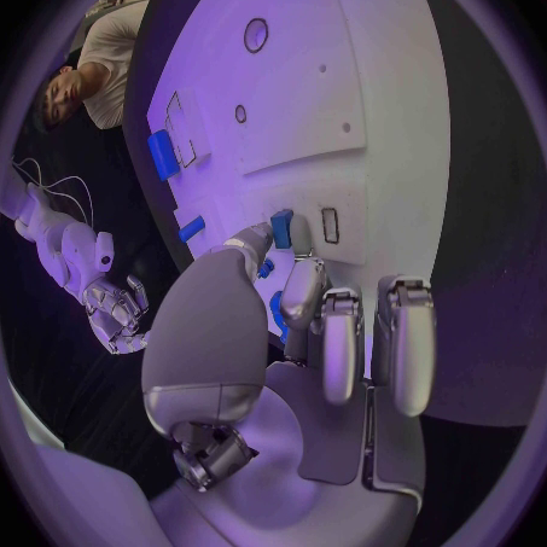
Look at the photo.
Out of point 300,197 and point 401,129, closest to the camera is point 401,129.
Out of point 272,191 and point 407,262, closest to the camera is point 407,262.
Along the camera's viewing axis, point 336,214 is 112 millimeters out.
